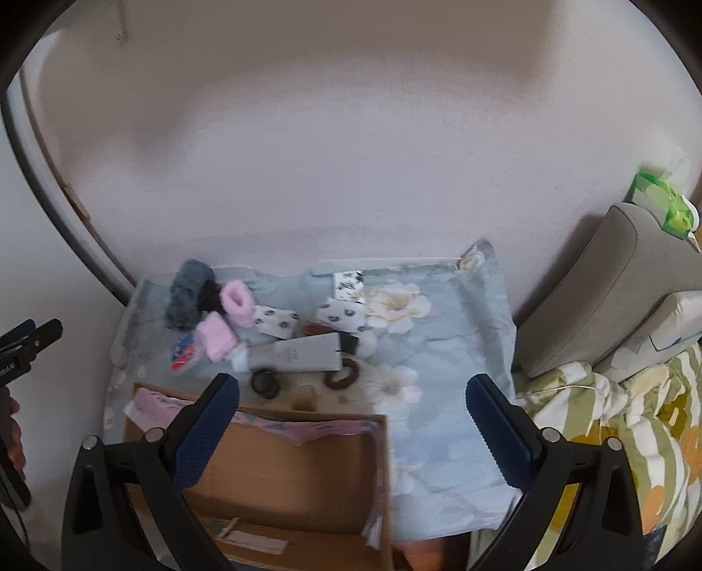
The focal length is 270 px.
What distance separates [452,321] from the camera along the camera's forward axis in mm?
370

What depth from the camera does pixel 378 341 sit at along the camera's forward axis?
1.186 feet

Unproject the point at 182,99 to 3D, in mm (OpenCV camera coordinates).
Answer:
(-184, -216, 193)

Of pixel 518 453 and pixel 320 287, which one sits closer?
pixel 518 453

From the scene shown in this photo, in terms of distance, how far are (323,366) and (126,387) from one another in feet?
1.15

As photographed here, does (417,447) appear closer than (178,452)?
No

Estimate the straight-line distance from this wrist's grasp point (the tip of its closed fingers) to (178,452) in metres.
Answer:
0.09

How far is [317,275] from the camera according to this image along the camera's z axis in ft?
1.42

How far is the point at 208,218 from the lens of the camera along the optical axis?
1.097 ft

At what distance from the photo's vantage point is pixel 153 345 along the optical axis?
36.1 centimetres

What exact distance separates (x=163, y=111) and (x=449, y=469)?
537 mm

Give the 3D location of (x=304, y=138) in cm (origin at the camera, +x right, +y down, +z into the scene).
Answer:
(-5.0, -17.2, 25.5)

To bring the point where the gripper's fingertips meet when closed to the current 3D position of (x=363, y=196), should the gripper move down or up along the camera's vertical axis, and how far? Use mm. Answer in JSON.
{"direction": "up", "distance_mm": 161}

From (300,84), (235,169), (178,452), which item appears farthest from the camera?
(235,169)

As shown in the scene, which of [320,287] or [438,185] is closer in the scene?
[438,185]

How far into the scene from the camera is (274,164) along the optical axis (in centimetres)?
28.0

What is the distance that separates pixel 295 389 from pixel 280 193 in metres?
0.25

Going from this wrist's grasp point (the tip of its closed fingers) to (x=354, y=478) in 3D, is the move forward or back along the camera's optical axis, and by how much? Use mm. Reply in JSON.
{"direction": "forward", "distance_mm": 128}

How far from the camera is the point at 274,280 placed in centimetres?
43.9

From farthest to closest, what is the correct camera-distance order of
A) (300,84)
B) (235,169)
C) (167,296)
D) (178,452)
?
(167,296) > (235,169) > (300,84) > (178,452)

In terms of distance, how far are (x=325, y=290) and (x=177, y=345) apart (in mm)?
252

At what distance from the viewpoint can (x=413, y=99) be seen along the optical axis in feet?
0.71

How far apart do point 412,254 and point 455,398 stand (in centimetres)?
21.9

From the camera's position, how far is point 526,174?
277mm

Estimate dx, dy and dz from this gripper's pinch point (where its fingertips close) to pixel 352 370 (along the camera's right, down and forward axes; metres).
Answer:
(0.002, 0.059, 0.210)

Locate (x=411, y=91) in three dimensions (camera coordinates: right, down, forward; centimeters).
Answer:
(6.3, -20.8, 21.1)

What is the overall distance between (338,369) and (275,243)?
200 millimetres
